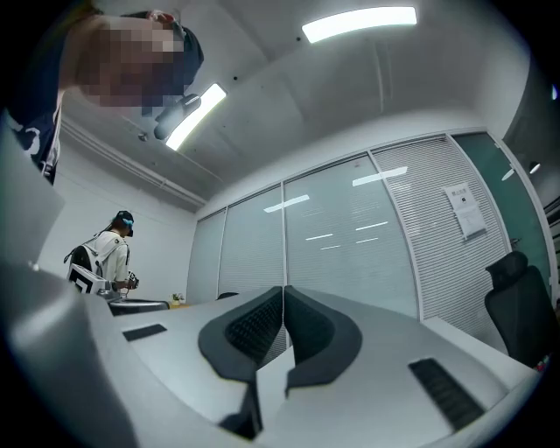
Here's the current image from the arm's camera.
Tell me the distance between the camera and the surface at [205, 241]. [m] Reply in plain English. It's roughly 2.19 m from the lens.
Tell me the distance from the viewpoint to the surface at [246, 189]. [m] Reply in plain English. About 2.07 m.
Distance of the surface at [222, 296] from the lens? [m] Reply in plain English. I'd estimate 1.25 m.
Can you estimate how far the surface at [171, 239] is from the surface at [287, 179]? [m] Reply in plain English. I get 2.47 m.
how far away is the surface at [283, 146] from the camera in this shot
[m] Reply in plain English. Its depth is about 2.03 m.
